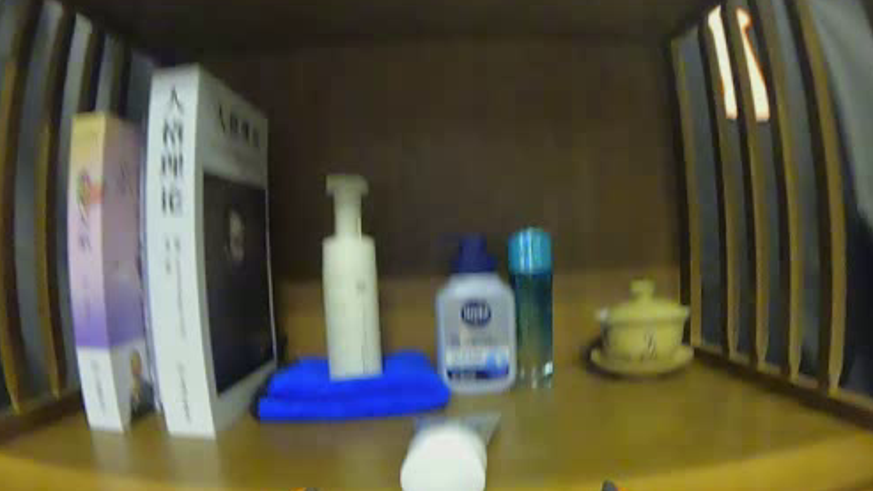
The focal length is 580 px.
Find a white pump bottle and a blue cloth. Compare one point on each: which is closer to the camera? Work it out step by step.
White pump bottle: pixel (353, 270), depth: about 42.3 cm
Blue cloth: pixel (408, 390), depth: about 35.8 cm
Compare the depths: 35.8 < 42.3
Closer: blue cloth
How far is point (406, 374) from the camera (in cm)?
36.5
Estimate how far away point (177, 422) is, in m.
0.311
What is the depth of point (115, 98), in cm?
43.3
